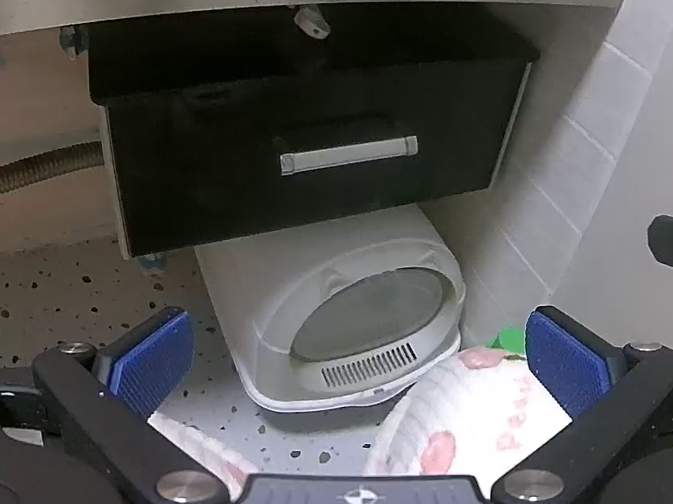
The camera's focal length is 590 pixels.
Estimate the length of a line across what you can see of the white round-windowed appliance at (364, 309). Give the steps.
Actual size: about 34.4 cm
Endpoints: (224, 337), (463, 290)
Size in pixels = sqrt((463 - 224)^2 + (337 - 290)^2) = 244 px
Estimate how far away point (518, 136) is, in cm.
70.6
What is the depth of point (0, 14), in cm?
30.2
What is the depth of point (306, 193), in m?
0.609
